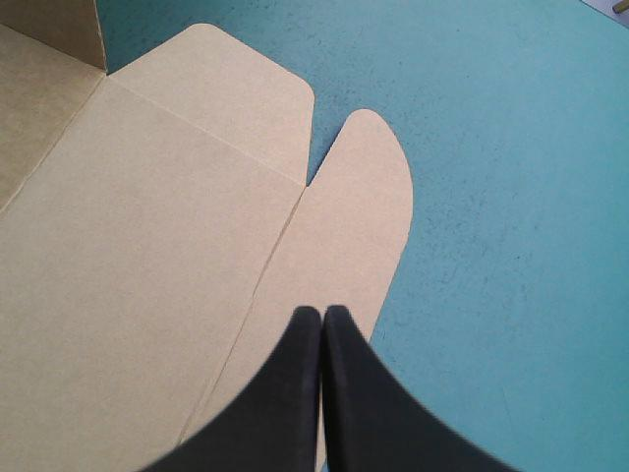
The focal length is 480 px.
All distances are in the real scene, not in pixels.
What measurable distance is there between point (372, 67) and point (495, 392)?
31.6cm

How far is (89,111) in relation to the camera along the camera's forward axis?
0.39m

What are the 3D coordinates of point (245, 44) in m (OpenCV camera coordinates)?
(-0.062, -0.154, 0.446)

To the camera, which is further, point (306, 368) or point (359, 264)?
point (359, 264)

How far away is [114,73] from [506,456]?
447 mm

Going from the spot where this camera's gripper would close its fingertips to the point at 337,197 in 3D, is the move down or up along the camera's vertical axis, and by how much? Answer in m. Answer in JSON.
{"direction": "up", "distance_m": 0.046}

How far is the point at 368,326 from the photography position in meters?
0.40

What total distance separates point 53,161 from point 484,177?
37.6 cm

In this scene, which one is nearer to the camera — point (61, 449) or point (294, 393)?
point (294, 393)

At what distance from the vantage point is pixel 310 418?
0.07 metres

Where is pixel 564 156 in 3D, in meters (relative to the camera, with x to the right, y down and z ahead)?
(0.261, -0.058, 0.510)

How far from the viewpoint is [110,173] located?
375 mm

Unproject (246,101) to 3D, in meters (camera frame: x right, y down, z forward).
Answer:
(-0.059, -0.098, 0.429)

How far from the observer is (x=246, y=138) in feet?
1.37

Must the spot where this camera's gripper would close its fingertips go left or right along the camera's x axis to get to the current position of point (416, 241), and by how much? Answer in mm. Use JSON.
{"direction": "right", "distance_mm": 90}

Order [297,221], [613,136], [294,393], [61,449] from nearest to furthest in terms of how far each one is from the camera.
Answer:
[294,393], [61,449], [297,221], [613,136]

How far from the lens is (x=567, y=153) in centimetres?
51.2

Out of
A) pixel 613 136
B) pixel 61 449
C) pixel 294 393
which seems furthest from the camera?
pixel 613 136

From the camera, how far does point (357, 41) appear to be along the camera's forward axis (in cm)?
48.2

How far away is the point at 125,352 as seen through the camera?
34.1cm

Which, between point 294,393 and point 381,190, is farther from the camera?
point 381,190

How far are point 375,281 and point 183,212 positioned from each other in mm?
168

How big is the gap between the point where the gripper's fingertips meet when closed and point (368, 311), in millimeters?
287

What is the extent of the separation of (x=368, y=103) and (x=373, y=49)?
62mm

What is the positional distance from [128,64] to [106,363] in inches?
9.40

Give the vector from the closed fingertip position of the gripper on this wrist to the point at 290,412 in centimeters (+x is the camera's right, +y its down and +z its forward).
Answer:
(-0.5, -0.2, -4.8)

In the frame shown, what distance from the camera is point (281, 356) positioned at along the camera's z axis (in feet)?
0.30
